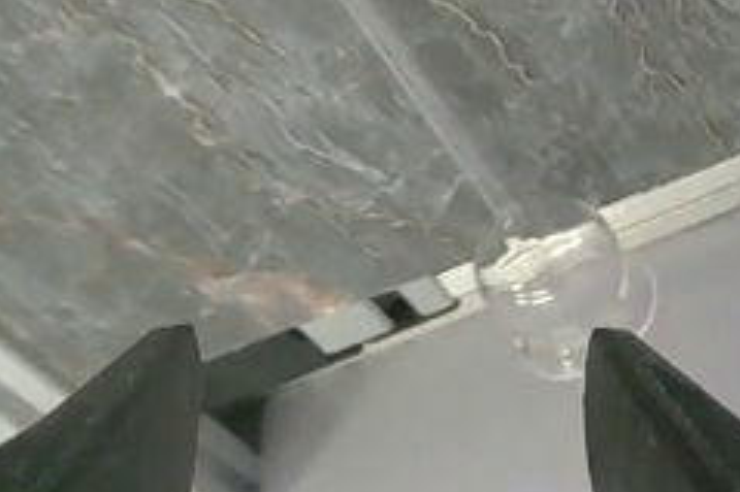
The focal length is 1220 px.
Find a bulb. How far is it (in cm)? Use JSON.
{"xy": [549, 289], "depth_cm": 28.3}
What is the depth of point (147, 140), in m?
0.25
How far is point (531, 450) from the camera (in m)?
0.30
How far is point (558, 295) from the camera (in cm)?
28.4
